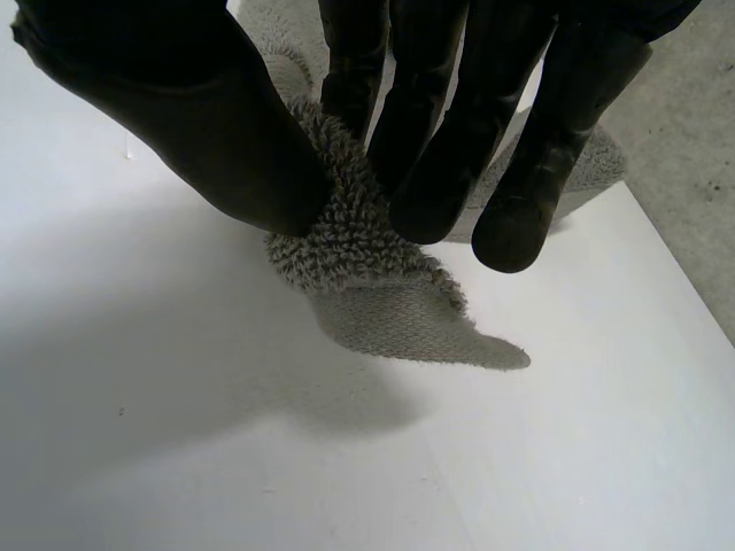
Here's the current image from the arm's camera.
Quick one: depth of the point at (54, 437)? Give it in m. About 0.108 m
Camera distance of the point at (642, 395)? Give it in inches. About 12.4 in
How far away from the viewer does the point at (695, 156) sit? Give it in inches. About 21.5 in
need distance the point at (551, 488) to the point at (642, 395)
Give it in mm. About 148 mm
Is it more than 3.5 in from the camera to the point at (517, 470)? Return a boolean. True
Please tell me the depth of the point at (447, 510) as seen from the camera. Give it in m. About 0.170 m
